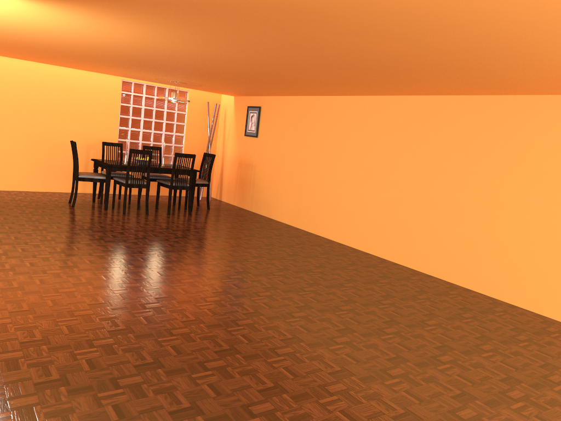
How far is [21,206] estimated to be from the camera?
562cm

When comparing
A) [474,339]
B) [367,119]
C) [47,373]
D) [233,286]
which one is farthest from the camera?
[367,119]

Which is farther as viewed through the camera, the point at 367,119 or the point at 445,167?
the point at 367,119

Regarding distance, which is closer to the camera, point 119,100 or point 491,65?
point 491,65

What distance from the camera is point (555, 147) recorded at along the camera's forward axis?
3.78 metres

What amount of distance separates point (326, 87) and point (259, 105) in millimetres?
2278

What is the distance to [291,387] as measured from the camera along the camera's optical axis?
2.24 m

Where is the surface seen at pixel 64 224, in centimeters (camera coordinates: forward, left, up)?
(500, 222, -14)

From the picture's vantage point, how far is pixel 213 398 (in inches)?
81.7

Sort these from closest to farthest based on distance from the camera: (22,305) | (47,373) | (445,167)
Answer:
(47,373)
(22,305)
(445,167)

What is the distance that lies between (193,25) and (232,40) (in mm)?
365

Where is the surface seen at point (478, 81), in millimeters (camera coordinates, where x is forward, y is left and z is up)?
(3586, -1458, 952)

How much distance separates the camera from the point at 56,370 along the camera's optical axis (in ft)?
7.05

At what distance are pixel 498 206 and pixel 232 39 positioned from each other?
263 centimetres

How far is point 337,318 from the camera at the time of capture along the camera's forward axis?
322cm

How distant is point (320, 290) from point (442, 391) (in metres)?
1.50

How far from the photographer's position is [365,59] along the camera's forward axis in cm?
325

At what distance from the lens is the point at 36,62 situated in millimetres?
6125

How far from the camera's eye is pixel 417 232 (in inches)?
190

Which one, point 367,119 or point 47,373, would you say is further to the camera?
point 367,119

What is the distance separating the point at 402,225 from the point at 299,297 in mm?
1886

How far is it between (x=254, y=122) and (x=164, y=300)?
179 inches

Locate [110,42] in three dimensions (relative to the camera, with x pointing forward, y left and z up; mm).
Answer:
(3835, 1339, 1326)
